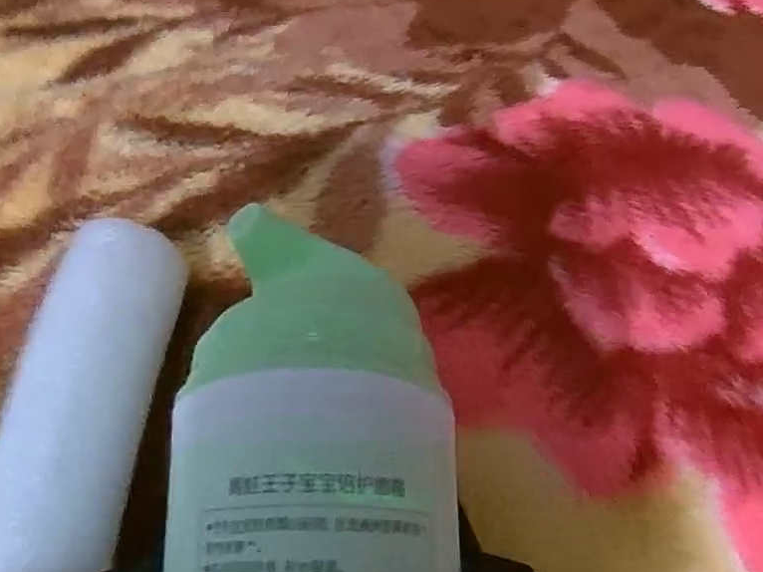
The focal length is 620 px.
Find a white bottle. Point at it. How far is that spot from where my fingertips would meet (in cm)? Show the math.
Where the fingertips would meet: at (319, 535), depth ≈ 12.9 cm
White bottle: at (311, 536), depth ≈ 7.4 cm
Ahead = object depth - fingertip depth = 7.4 - 12.9 = -5.5 cm
Right of the fingertips ≈ -0.1 cm
Down from the fingertips ≈ -1.5 cm
Distance = sqrt(ahead^2 + right^2 + down^2) = sqrt((-5.5)^2 + (-0.1)^2 + (-1.5)^2) = 5.7 cm
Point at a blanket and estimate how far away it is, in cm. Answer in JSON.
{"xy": [732, 334], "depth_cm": 14.1}
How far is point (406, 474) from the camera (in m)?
0.08
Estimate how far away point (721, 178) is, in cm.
16.6
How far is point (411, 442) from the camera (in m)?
0.09
